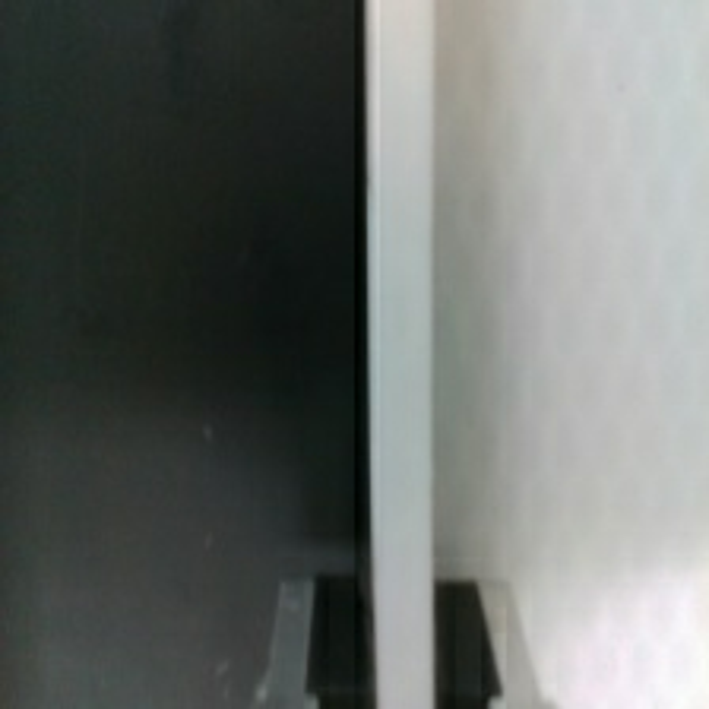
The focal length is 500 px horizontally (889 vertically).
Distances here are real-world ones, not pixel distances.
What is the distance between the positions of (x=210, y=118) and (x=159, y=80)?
0.010 meters

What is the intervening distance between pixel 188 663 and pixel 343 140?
0.068m

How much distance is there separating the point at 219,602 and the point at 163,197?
0.155 feet

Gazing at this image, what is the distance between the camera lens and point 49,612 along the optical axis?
105mm

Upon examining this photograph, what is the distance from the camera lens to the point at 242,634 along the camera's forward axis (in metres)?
0.104

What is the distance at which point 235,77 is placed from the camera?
94 mm

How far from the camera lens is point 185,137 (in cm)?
9.5

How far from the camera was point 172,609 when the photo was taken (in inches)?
4.10

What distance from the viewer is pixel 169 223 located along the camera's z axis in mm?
97

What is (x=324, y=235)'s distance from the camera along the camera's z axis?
0.316ft

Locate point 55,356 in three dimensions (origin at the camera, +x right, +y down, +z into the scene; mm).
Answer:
(-61, 1, 100)

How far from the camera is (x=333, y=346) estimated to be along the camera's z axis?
0.098 metres

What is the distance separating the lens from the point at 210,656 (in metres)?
0.105

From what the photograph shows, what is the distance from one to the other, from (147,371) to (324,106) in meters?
0.046

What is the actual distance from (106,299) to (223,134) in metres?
0.030

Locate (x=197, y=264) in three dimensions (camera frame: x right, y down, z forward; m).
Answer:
(-0.031, -0.009, 0.097)

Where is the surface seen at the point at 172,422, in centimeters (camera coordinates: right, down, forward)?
(-3.8, 0.8, 10.1)

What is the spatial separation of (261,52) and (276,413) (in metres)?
0.039
